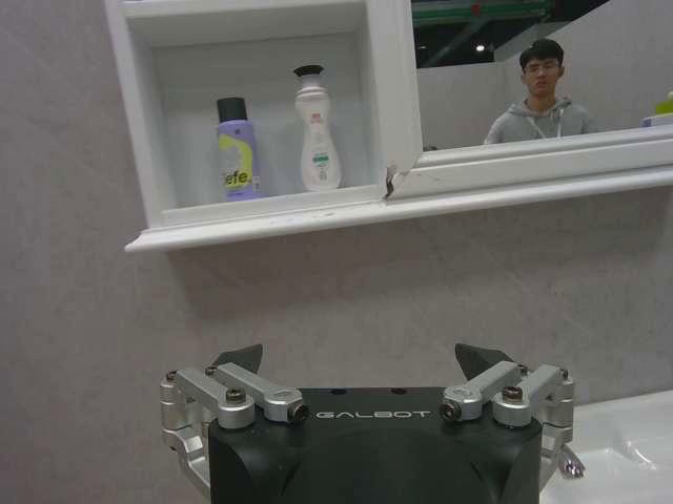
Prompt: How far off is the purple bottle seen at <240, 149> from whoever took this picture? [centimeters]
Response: 18.5 cm.

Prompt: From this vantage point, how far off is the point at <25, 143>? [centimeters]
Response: 19.8 cm.

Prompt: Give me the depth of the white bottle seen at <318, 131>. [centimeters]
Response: 18.7 cm.

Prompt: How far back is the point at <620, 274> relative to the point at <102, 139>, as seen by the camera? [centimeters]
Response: 4.0 cm.

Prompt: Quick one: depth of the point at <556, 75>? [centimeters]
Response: 21.0 cm.

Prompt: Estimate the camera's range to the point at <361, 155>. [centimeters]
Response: 20.8 cm.

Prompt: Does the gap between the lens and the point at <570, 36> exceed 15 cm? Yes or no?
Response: Yes.

